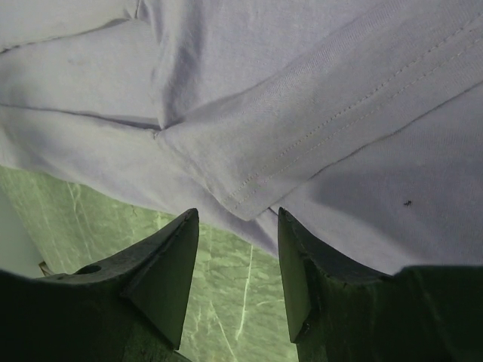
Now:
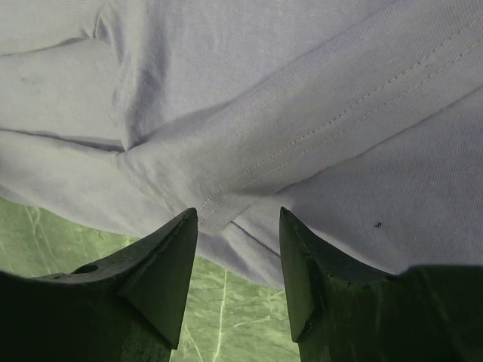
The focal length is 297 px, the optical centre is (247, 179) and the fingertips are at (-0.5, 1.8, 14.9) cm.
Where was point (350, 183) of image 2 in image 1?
[383, 160]
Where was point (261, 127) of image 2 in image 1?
[297, 105]
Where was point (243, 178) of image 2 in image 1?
[279, 161]
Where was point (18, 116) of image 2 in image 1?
[64, 97]
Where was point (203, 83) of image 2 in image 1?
[237, 60]
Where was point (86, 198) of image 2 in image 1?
[122, 175]
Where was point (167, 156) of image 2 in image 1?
[207, 137]
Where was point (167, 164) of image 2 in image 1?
[208, 144]
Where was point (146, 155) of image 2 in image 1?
[186, 136]
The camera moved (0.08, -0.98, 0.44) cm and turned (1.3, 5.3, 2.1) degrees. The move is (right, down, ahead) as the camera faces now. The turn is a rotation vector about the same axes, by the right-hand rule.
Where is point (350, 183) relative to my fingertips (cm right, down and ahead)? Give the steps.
In image 1: (383, 160)
Lens distortion: small
With the camera's turn undone = (383, 160) rotated by (-1.3, -5.3, -2.1) degrees = (350, 163)
Parallax in y = 163 − 183 = -20 px
Pixels from centre = 163 − 179 = -16 px
Depth = (focal length × move down − pixels from centre × move ahead) ÷ parallax = (297 × (-0.98) − (-16) × 0.44) ÷ (-20) = (-291.06 − (-7.04)) ÷ (-20) = -284.02 ÷ (-20) = 14.2 cm
Right of the camera = (x − centre x) × depth ÷ focal length = (350 − 247) × 14.2 ÷ 297 = 4.9 cm
Down from the camera = (y − centre y) × depth ÷ focal length = (183 − 179) × 14.2 ÷ 297 = 0.2 cm
Offset = (right, down, depth) − fingertips = (4.9, 0.2, 14.2) − (-0.5, 1.8, 14.9) = (5.4, -1.6, -0.7) cm
Would closing now pinch that exact spot? no
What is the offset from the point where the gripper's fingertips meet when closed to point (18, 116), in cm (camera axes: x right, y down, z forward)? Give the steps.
In image 1: (64, 97)
Lens distortion: small
With the camera's turn undone = (64, 97) rotated by (-1.3, -5.3, -2.1) degrees = (22, 107)
Parallax in y = 107 − 116 = -9 px, too small to triangulate
Estimated depth ≈ 26.7 cm
Right of the camera ≈ -20.9 cm
Down from the camera ≈ -5.7 cm
Offset = (right, down, depth) − fingertips = (-20.9, -5.7, 26.7) − (-0.5, 1.8, 14.9) = (-20.4, -7.5, 11.8) cm
Would closing now pinch that exact spot? no
